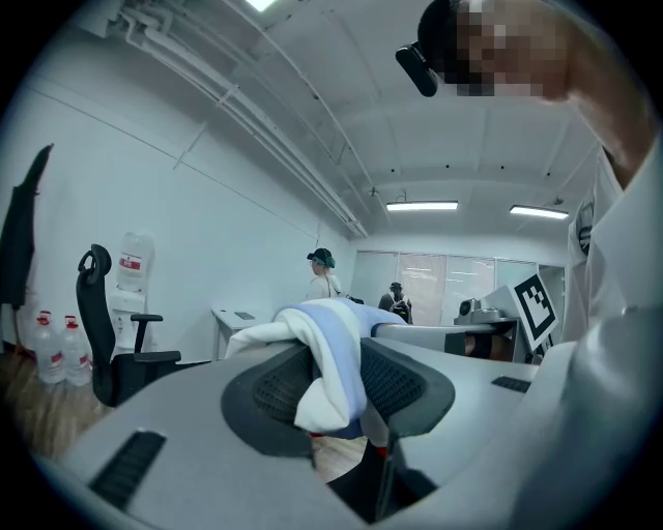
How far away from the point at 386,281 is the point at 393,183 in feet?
6.708

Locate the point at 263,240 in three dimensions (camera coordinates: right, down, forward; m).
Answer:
(-0.924, -0.294, 1.970)

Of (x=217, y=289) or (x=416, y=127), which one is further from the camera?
(x=416, y=127)

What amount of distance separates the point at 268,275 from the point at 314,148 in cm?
226.4

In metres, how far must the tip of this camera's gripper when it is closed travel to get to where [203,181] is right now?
1.949

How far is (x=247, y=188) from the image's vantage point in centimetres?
167.7

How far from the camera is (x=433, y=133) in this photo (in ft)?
5.564

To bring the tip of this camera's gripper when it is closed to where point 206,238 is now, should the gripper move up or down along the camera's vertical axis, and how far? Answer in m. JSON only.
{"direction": "up", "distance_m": 0.301}

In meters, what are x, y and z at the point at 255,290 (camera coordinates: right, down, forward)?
(-1.014, 0.362, 1.902)

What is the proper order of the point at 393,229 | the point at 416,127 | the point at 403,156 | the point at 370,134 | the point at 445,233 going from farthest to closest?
the point at 393,229, the point at 445,233, the point at 403,156, the point at 370,134, the point at 416,127

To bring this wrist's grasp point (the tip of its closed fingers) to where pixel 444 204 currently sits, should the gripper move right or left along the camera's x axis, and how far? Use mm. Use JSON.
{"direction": "right", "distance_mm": 1705}

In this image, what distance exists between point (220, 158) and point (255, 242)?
42.61 inches

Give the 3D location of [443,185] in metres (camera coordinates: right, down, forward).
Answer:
(2.185, -1.522, 2.529)

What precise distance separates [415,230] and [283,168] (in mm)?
2998

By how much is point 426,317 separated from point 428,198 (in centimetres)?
255.1

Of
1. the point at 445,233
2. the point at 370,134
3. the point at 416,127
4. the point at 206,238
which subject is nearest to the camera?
the point at 206,238

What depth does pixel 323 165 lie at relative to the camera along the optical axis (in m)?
2.623

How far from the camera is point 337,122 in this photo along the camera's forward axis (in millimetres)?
1323

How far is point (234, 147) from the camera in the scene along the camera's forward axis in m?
1.423

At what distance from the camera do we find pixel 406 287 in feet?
10.297

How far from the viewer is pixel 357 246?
3.931m

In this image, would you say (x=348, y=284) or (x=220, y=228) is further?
(x=348, y=284)

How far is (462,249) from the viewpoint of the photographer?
2.728 metres

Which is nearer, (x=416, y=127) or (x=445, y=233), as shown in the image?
(x=416, y=127)

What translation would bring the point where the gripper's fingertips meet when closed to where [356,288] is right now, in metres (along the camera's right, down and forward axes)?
(0.558, 0.559, 3.560)

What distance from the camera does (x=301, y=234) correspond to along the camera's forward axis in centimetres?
261.2

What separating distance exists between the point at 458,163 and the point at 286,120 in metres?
2.895
